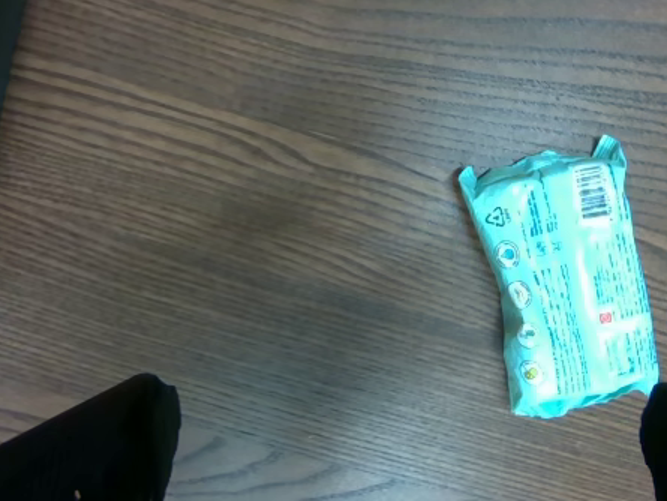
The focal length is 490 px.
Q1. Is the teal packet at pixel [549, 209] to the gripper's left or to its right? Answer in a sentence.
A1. From the hand's current position, the teal packet at pixel [549, 209] is to the right.

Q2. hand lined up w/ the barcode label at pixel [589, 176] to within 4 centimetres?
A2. no

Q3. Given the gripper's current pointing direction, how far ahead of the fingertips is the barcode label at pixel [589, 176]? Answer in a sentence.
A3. The axial distance from the jaws to the barcode label at pixel [589, 176] is 5.6 inches.

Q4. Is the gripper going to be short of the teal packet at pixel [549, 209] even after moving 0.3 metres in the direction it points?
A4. no

